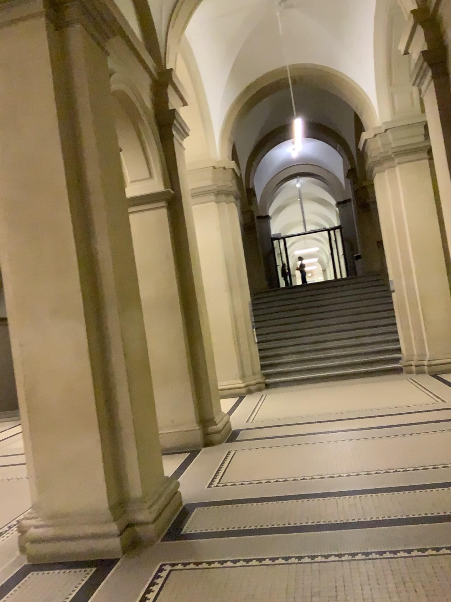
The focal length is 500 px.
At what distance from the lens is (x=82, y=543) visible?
11.4 ft

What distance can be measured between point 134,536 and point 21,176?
2.72 m

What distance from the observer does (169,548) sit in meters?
3.37

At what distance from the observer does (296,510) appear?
3.71 m

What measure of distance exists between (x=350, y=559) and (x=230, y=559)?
2.39 feet

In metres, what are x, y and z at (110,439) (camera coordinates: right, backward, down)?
(-0.85, -3.72, 1.08)

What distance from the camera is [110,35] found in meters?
4.43

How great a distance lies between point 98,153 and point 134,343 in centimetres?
153

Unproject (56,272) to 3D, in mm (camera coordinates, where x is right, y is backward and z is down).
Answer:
(-1232, -3672, -159)

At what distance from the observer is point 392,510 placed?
11.4 feet

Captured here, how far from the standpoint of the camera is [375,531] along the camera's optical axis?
321 centimetres

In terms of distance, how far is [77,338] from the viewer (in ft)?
11.9

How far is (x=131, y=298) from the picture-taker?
395 centimetres

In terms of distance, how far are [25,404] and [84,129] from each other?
2.13m

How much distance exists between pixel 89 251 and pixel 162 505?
2.00 metres

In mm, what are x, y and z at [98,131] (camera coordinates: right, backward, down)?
(-1003, -3994, -1296)

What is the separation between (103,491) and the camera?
3.57 m

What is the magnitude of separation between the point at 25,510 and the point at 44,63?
338cm
